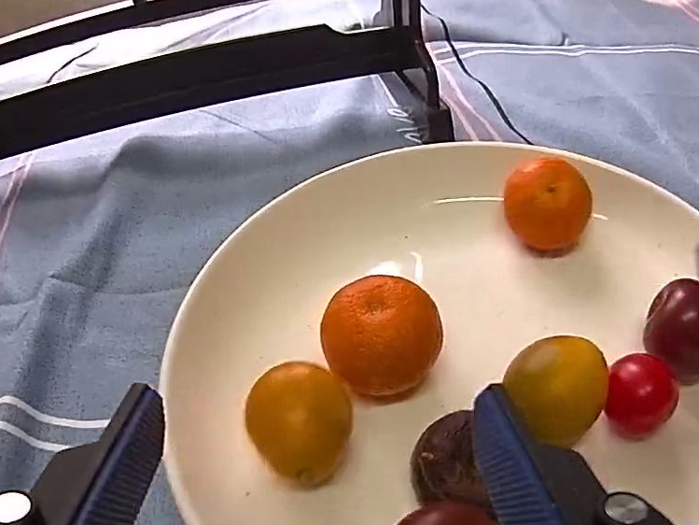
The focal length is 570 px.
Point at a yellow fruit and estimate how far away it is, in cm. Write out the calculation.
Location: (296, 405)
Opposite edges: (273, 469), (324, 368)
Size in pixels = √((324 - 273)² + (469 - 368)²) = 113 px
True size ≈ 3.8 cm
Depth = focal length × true size / size in pixels = 570 × 3.8 / 113 = 19.2 cm
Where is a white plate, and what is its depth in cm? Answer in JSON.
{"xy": [415, 212], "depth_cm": 28.2}
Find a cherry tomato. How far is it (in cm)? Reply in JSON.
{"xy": [643, 385], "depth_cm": 17.5}
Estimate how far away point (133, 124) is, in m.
0.40
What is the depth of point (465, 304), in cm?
24.7
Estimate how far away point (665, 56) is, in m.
0.43
